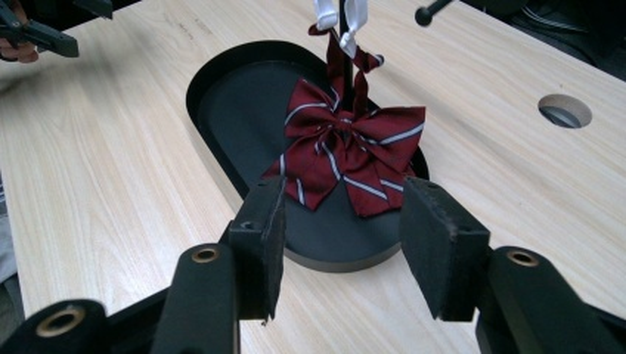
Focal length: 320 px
<question>The point at <368, 145> or the point at <372, 306>, farther from camera?</question>
<answer>The point at <368, 145>.</answer>
<question>Could you estimate how much farther the point at <245, 120> is from the camera than the point at <338, 120>?</question>
<answer>0.069 m.</answer>
<question>What's the distance from my viewpoint to the point at <505, 101>?</question>
<answer>0.344 m.</answer>
<question>depth of the point at <576, 106></question>
<answer>0.341 m.</answer>
